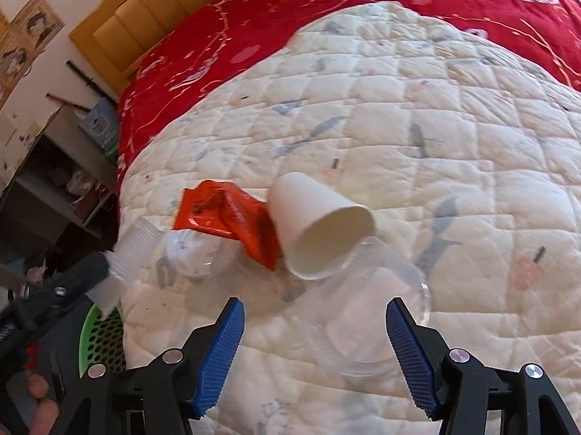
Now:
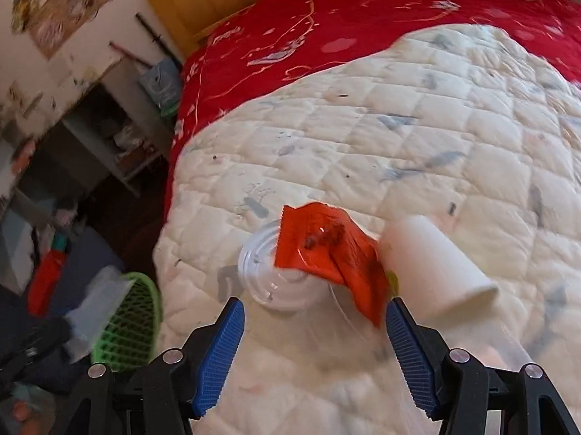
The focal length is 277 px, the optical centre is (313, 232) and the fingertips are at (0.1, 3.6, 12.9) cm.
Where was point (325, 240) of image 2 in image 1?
[212, 205]
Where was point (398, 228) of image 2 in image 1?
[276, 185]
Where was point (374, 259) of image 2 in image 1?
[265, 217]
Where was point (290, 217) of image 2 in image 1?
[188, 197]
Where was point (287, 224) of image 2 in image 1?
[186, 202]
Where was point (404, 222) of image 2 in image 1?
[280, 180]
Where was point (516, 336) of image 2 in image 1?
[407, 253]
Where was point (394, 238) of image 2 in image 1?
[273, 194]
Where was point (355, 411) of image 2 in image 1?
[274, 351]
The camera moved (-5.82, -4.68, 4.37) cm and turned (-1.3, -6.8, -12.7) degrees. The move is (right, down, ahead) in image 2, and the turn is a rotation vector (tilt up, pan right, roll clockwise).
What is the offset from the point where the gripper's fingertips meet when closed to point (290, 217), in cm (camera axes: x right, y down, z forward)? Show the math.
Match in image 1: (188, 197)
Lens distortion: too large to triangulate
Depth by eye ≈ 18.9 cm
Right of the camera = (x − centre x) × depth ÷ focal length = (290 − 313) × 18.9 ÷ 277 = -1.6 cm
Down from the camera = (y − centre y) × depth ÷ focal length = (217 − 232) × 18.9 ÷ 277 = -1.0 cm
From the fingertips = (right, down, depth) − fingertips = (-1.6, -1.0, 18.9) − (0.1, 3.6, 12.9) = (-1.7, -4.6, 6.0) cm
Between the fingers? no
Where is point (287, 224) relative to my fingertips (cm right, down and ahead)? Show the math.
Match in image 1: (186, 202)
Lens distortion: too large to triangulate
Depth by eye ≈ 18.5 cm
Right of the camera = (x − centre x) × depth ÷ focal length = (287 − 313) × 18.5 ÷ 277 = -1.7 cm
Down from the camera = (y − centre y) × depth ÷ focal length = (224 − 232) × 18.5 ÷ 277 = -0.5 cm
From the fingertips = (right, down, depth) − fingertips = (-1.7, -0.5, 18.5) − (0.1, 3.6, 12.9) = (-1.8, -4.1, 5.6) cm
Between the fingers? no
